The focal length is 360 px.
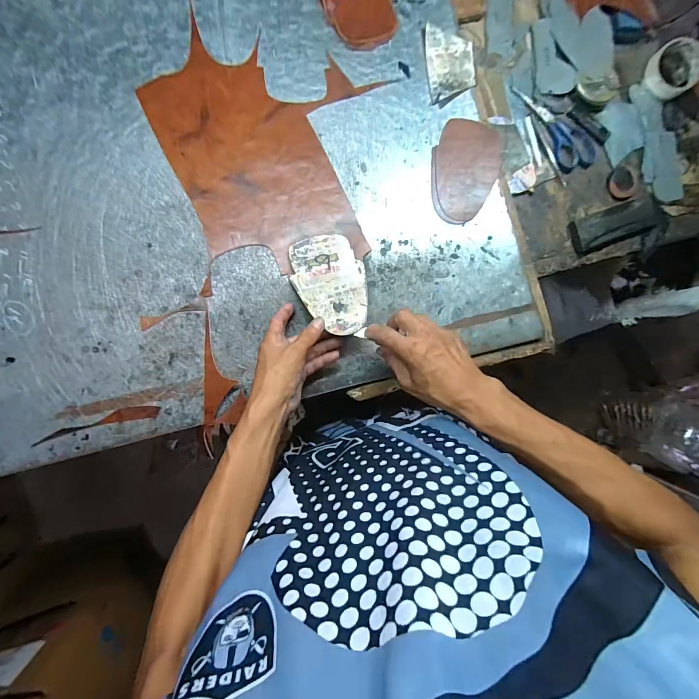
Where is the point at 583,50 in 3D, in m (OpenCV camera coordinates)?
(0.385, -0.492, 0.591)

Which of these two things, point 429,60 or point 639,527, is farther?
point 429,60

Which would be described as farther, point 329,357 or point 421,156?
point 421,156

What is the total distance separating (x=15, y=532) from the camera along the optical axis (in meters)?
1.107

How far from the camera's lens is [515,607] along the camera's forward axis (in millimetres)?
189

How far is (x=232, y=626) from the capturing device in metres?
0.238

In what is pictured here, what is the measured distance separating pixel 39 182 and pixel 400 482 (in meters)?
0.573

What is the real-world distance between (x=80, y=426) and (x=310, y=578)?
37.9cm

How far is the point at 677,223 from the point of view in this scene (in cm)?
63.6

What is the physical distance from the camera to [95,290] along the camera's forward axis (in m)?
0.465

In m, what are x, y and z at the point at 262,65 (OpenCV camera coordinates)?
(-0.124, -0.403, 0.510)

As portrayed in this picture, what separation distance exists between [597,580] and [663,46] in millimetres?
888

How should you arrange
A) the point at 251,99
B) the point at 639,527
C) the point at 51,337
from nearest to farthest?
the point at 639,527, the point at 51,337, the point at 251,99

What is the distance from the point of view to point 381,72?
53.8 centimetres

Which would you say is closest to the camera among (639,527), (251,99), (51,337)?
(639,527)

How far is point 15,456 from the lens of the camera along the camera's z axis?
17.39 inches

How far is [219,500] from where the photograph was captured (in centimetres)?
34.9

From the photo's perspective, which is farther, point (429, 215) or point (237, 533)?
point (429, 215)

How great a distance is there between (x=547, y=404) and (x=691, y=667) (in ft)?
5.244

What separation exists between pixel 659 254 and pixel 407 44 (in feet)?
2.579

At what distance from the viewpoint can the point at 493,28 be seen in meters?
0.586

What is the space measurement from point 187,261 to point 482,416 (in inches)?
16.49

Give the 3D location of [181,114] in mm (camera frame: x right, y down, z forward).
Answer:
(-228, -319, 488)
